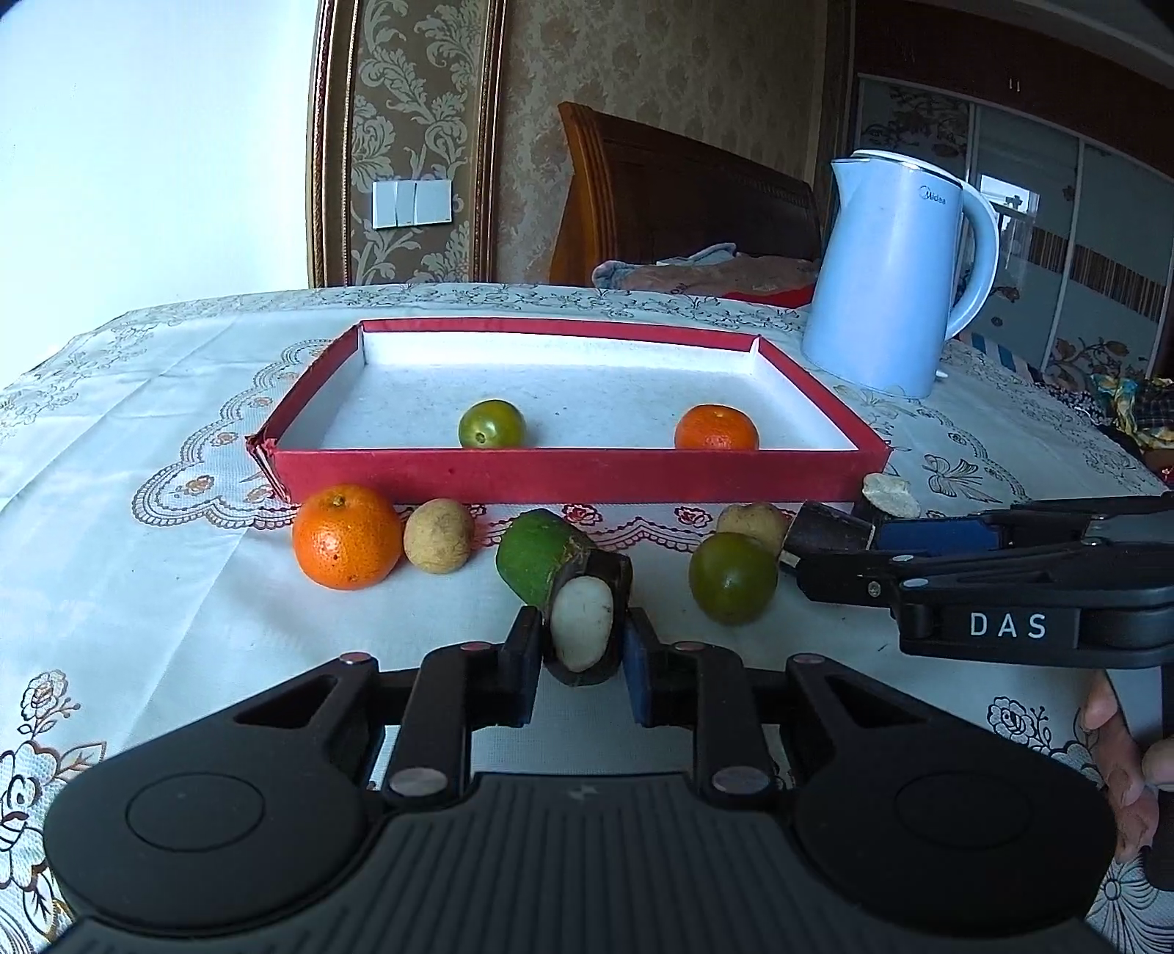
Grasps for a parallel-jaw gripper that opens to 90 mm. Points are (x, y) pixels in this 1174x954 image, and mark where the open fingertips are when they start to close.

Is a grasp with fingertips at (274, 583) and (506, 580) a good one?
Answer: No

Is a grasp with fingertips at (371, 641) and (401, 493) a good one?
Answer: No

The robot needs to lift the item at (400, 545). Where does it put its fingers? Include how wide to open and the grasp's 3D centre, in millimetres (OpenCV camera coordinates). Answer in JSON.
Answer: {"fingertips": [[280, 585], [490, 528]], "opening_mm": 88, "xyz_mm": [-74, 26, 201]}

